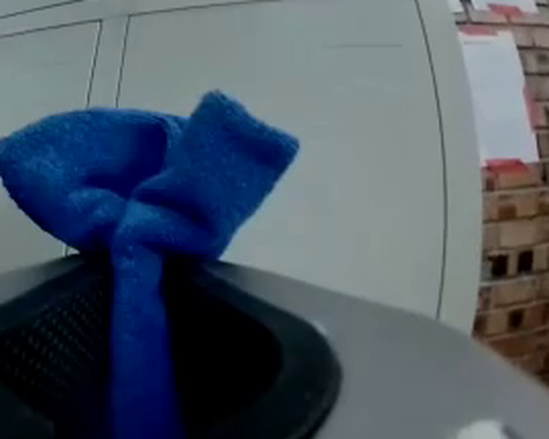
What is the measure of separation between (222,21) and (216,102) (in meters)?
0.185

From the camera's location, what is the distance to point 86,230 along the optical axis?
0.297 feet

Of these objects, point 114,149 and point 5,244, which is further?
point 5,244

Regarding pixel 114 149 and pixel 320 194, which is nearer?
pixel 114 149

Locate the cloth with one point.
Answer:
(145,181)

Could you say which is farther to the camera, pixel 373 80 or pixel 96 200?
pixel 373 80

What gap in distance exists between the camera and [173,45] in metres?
0.223

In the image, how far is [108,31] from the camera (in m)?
0.219

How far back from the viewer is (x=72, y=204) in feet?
0.288

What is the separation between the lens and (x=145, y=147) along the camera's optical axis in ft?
0.320

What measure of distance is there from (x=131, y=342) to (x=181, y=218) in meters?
0.046

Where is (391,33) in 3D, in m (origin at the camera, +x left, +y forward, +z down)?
(-0.104, 0.228, -0.136)

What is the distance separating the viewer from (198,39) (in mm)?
224

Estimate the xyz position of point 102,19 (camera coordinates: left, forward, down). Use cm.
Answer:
(15.6, 21.8, -18.8)

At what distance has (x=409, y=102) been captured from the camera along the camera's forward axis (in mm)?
231

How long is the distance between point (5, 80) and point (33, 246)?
190 mm

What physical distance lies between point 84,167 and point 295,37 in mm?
205

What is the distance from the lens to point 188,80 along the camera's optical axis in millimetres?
226
